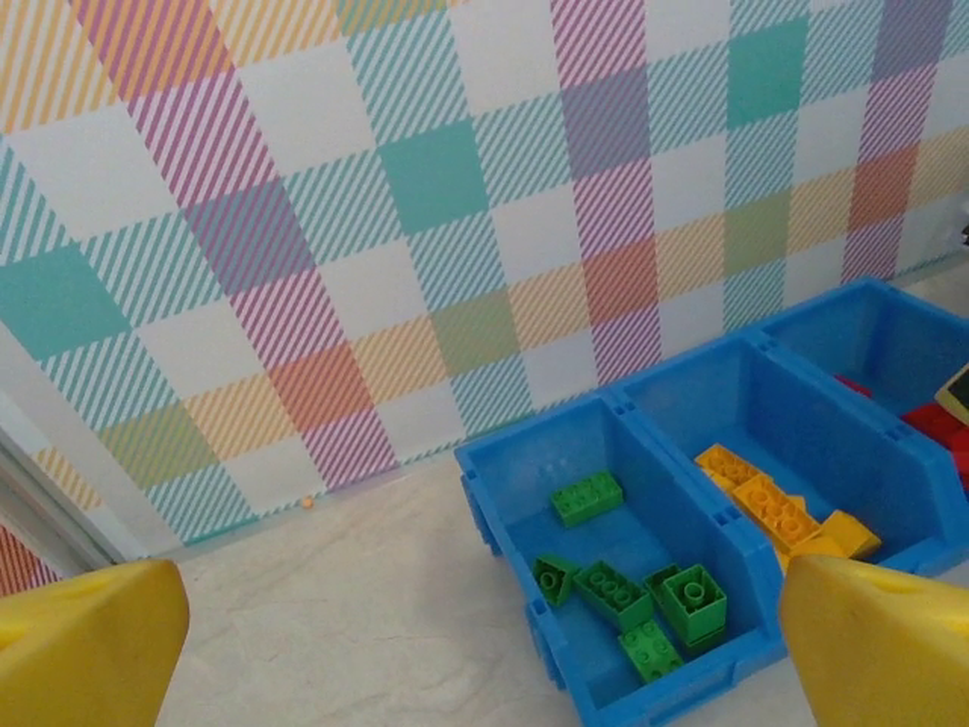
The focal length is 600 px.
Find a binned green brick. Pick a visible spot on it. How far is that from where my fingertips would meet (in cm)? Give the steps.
Where the fingertips would meet: pixel (481, 590), depth ~ 9.3 cm
Binned green brick: pixel (613, 597), depth ~ 47.3 cm
Forward = object depth - fingertip depth = 47.3 - 9.3 = 38.0 cm
Right of the fingertips ~ 10.9 cm
Down from the fingertips ~ 15.0 cm
Distance = sqrt(forward**2 + right**2 + down**2) = sqrt(38.0**2 + 10.9**2 + 15.0**2) = 42.3 cm
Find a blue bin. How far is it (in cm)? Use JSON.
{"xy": [671, 521], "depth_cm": 48.4}
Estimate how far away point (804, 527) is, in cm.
47.4
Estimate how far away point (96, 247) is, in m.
0.49
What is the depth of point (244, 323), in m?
0.56
